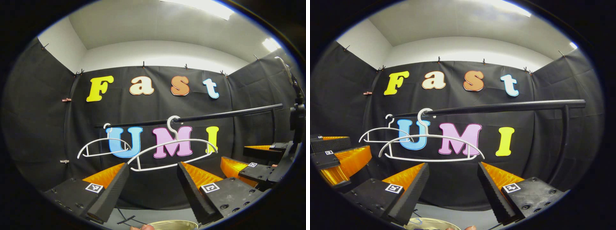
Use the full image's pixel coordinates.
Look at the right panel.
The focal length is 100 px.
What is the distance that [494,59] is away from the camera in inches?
45.30

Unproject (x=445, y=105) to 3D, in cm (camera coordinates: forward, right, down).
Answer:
(82.8, -14.5, -8.6)

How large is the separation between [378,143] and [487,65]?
4.634 feet

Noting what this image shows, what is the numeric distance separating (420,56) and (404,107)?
3.284 feet

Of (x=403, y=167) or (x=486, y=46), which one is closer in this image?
(x=403, y=167)

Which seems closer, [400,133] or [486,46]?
[400,133]

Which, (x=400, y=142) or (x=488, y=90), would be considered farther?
(x=488, y=90)

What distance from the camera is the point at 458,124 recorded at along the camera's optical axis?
768 mm

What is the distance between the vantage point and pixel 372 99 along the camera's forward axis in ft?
2.508

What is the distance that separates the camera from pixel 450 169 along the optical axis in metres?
0.696

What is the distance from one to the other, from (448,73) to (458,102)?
371 millimetres

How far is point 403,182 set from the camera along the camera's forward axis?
0.072 meters

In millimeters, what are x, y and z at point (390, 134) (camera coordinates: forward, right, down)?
(708, -624, 189)

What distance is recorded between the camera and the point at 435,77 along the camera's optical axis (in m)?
0.880

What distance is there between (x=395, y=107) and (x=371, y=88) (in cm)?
50.9

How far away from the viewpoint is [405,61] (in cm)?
111.2

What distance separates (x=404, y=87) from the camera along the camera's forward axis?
0.826 m
